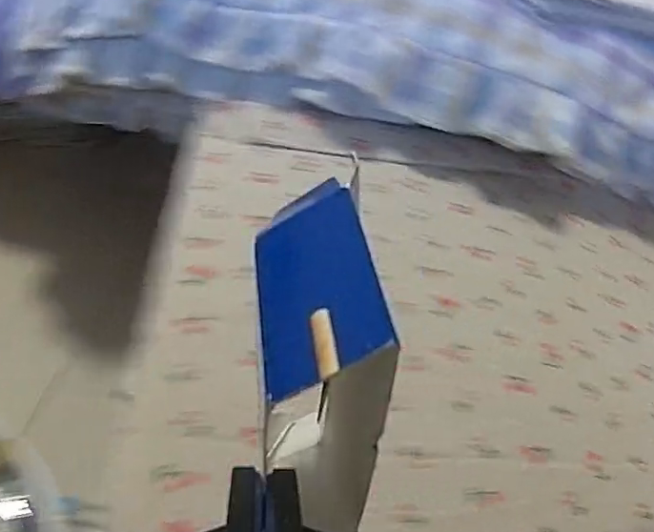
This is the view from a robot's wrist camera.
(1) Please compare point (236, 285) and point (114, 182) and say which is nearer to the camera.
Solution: point (236, 285)
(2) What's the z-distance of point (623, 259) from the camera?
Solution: 0.450 m
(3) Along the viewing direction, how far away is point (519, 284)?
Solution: 0.393 m
